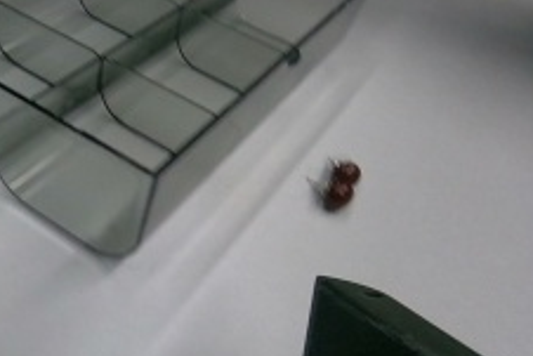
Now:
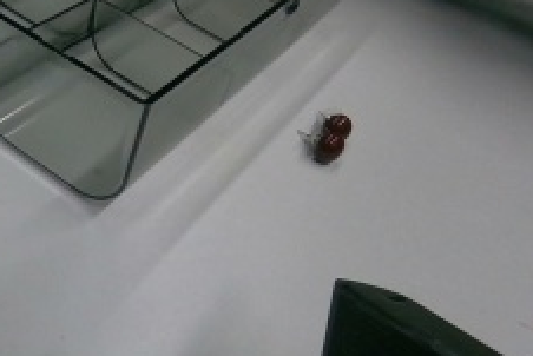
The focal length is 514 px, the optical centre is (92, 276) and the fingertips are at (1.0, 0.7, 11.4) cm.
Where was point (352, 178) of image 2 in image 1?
[362, 225]
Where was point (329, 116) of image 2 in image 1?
[337, 163]
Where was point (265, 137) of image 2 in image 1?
[273, 185]
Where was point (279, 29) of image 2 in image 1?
[282, 81]
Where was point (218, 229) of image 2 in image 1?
[229, 284]
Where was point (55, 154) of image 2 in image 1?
[69, 216]
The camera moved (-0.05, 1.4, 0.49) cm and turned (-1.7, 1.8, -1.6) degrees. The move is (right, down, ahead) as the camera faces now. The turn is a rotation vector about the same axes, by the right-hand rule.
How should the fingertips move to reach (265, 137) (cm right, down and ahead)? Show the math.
Same point in image 1: (273, 185)
Lens distortion: small
Corrected for the turn = (273, 185) rotated by (1.7, -1.8, 1.6) degrees = (259, 175)
Disparity in y = 175 - 137 = 38 px
Pixels from centre = 175 - 276 = -101 px
Depth = (focal length × move down - pixels from centre × move ahead) / disparity = (514 × 1.4 - (-101) × 0.49) / 38 = (719.6 - (-49.49)) / 38 = 769.09 / 38 = 20.2 cm
Right of the camera = (x - centre x) × depth / focal length = (265 - 92) × 20.2 / 514 = 6.8 cm
Down from the camera = (y - centre y) × depth / focal length = (137 - 276) × 20.2 / 514 = -5.5 cm
From the fingertips = (right, down, depth) - fingertips = (6.8, -5.5, 20.2) - (1.0, 0.7, 11.4) = (5.8, -6.2, 8.8) cm
Would closing now pinch that exact spot? no
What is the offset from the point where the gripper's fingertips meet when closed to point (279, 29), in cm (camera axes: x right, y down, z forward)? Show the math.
Same point in image 1: (282, 81)
Lens distortion: small
Corrected for the turn = (282, 81) rotated by (1.7, -1.8, 1.6) degrees = (271, 71)
Disparity in y = 71 - 29 = 42 px
Pixels from centre = 71 - 276 = -205 px
Depth = (focal length × move down - pixels from centre × move ahead) / disparity = (514 × 1.4 - (-205) × 0.49) / 42 = (719.6 - (-100.45)) / 42 = 820.05 / 42 = 19.5 cm
Right of the camera ≈ 7.2 cm
Down from the camera ≈ -9.5 cm
From the fingertips = (right, down, depth) - fingertips = (7.2, -9.5, 19.5) - (1.0, 0.7, 11.4) = (6.2, -10.2, 8.1) cm
Would closing now pinch that exact spot? no
